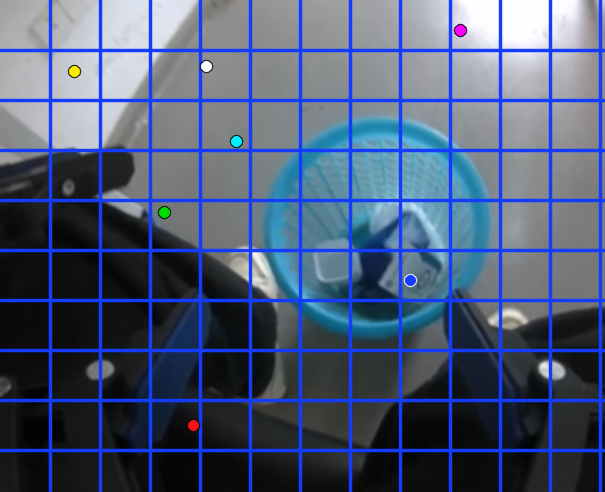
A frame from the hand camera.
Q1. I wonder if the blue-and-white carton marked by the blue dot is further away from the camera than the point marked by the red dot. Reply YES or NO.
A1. YES.

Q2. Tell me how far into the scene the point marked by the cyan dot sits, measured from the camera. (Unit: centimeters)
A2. 80.9

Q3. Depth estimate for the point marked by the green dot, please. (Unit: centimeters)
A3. 80.1

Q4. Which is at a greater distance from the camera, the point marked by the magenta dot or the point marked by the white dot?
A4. point marked by the white dot

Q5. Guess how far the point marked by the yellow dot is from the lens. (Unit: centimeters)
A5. 66.5

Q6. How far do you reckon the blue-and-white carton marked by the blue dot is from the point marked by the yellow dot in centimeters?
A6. 78.3

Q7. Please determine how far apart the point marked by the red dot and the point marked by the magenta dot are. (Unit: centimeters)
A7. 93.9

